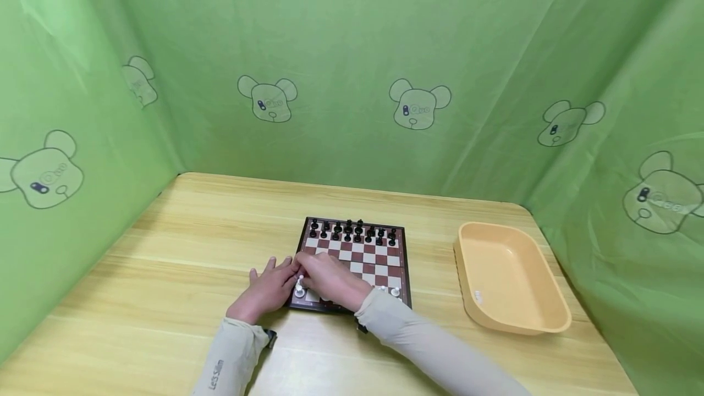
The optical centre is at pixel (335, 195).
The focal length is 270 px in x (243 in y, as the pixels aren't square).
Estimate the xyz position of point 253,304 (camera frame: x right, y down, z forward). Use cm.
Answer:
(-12.7, 18.6, 41.0)

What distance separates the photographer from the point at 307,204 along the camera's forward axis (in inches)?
27.85

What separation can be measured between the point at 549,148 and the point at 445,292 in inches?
17.34

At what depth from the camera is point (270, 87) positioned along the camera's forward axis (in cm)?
55.1

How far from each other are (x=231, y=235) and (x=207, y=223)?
0.071 m

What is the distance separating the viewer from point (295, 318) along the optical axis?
486 millimetres

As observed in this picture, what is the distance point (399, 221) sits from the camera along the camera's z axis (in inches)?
26.66

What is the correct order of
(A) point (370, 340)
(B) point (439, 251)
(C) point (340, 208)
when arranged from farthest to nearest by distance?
(C) point (340, 208), (B) point (439, 251), (A) point (370, 340)

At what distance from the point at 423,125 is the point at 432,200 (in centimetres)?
25.3

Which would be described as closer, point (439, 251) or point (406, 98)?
point (406, 98)

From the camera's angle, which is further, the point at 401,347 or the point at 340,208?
the point at 340,208

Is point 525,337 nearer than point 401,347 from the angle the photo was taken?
No

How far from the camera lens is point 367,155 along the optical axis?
68.2cm

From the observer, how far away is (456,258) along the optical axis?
592 millimetres

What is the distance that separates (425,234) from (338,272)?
32.0 cm

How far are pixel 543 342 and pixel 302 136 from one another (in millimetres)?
665

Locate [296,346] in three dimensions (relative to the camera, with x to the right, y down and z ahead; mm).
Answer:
(-67, 285, 453)

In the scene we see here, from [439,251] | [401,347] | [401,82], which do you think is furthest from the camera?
[439,251]

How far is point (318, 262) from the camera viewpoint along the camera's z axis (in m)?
0.447

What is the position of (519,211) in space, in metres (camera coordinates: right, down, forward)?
(0.502, 0.047, 0.724)

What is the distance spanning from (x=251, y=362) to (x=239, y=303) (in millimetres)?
92

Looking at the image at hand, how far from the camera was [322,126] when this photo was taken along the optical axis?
626 millimetres

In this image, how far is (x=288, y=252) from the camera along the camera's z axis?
599mm
